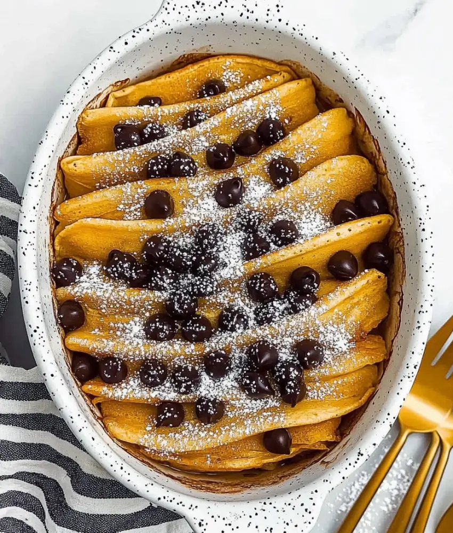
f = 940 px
I want to know how far the chocolate chip @ (372, 203) is from the camera. (Unit: millimetres) Number only.
387
Can you tell how far the surface at (26, 111) is from the camera, in millimetres? Number only.
439
What's the depth of the surface at (58, 204) in this frame, in millimetres? Number only.
394
Depth of the surface at (167, 91) from the viewer, in millimetres? Number only.
401
Say the depth of the surface at (61, 394). (Unit: millimetres) Number only.
361
Distance between the chocolate chip @ (372, 203) and the surface at (26, 111) please
(Unit: millimetres) Number only.
169
